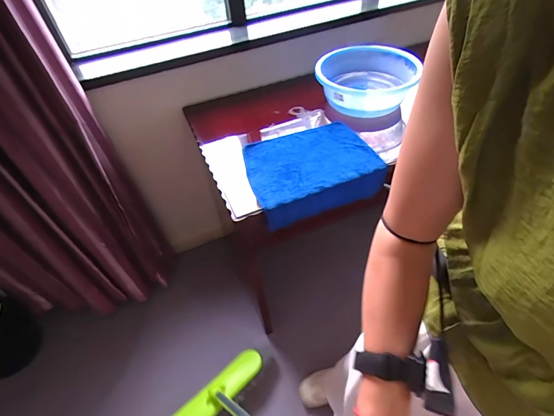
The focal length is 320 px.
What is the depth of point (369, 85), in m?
1.015
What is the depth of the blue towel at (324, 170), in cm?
93.6
